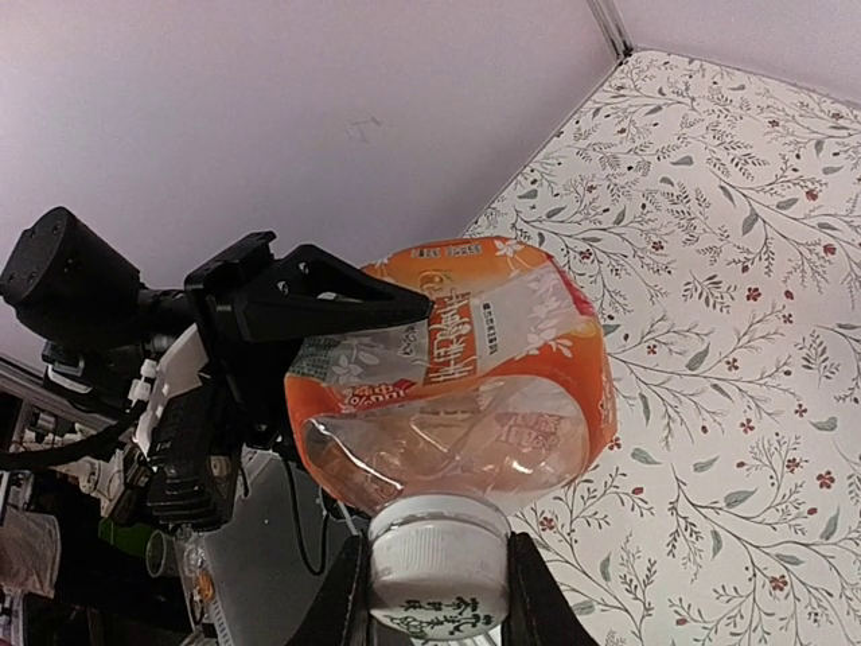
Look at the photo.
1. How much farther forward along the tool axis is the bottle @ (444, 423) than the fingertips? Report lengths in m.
Roughly 0.041 m.
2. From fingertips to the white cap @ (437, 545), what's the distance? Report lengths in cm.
1.8 cm away.
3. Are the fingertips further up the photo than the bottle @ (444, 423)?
No.
